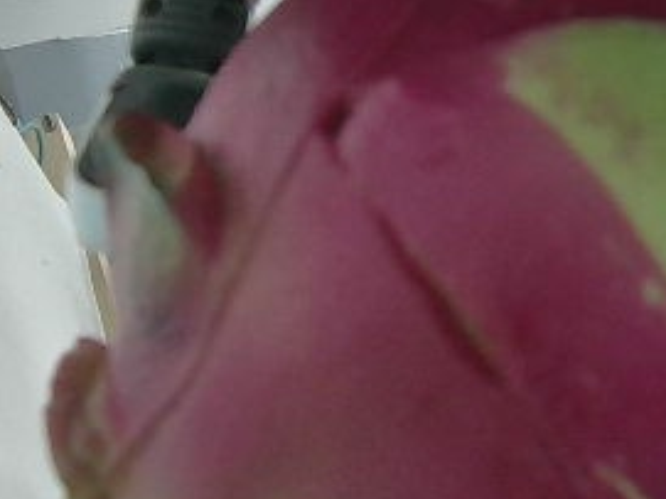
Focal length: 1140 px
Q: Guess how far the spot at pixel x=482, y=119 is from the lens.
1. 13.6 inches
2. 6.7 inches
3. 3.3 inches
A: 3.
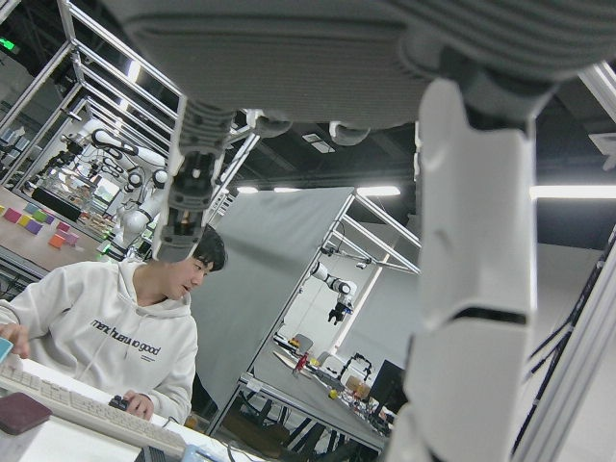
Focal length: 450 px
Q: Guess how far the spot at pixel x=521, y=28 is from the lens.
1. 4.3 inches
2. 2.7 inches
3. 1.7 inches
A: 2.
